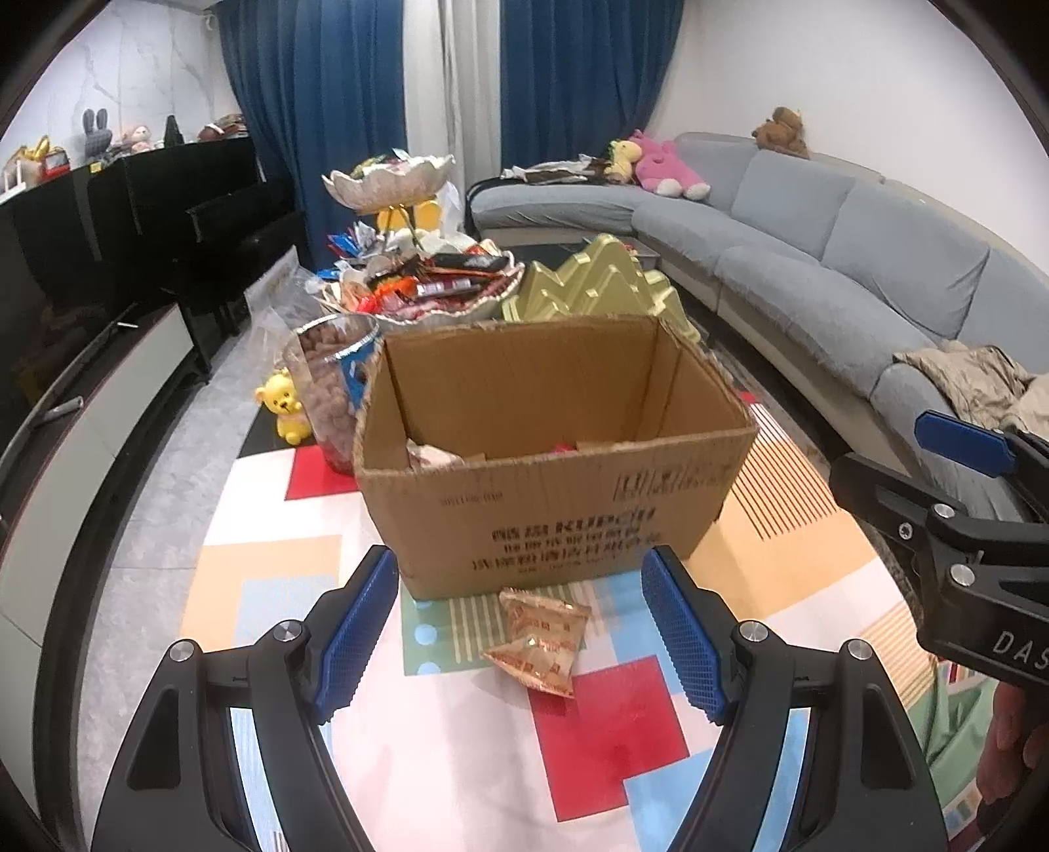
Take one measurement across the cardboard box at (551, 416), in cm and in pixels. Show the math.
True size ≈ 20.2 cm
Opposite edges: (539, 323), (572, 580)
Size in the image = √((572 - 539)² + (580 - 323)²) = 259 px
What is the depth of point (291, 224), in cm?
175.5
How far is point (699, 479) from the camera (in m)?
0.235
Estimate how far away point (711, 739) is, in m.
0.202
